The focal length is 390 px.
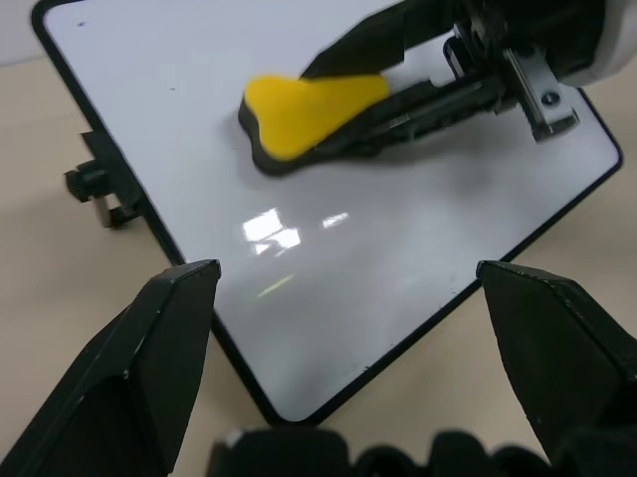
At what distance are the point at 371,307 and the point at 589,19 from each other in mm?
138

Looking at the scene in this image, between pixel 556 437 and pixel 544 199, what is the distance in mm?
177

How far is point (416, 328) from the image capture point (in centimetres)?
17.1

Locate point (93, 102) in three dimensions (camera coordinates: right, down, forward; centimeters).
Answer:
(-8.5, -5.2, 14.7)

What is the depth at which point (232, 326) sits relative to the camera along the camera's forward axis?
0.145m

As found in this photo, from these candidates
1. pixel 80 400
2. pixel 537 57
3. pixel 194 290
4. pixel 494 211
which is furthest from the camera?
pixel 494 211

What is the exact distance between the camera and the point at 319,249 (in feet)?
0.539

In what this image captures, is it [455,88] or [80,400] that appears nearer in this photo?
[80,400]

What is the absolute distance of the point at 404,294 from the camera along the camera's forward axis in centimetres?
17.3

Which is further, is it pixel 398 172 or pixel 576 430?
pixel 398 172

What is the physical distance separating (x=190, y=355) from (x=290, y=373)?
73mm

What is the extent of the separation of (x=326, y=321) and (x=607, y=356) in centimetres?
10.6

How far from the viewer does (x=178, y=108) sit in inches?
6.20

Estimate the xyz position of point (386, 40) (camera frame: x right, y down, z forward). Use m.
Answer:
(0.027, -0.079, 0.154)

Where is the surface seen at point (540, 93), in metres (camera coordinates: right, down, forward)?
(0.081, -0.054, 0.142)

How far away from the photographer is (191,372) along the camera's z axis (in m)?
0.081

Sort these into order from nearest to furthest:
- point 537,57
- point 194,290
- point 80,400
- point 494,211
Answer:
1. point 80,400
2. point 194,290
3. point 537,57
4. point 494,211

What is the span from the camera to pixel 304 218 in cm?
16.5

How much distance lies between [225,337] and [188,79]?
10.6 centimetres

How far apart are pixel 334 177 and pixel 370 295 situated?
2.12 inches

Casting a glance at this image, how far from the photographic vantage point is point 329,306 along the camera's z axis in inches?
6.31

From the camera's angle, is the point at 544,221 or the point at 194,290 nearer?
the point at 194,290

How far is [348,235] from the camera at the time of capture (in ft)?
0.558
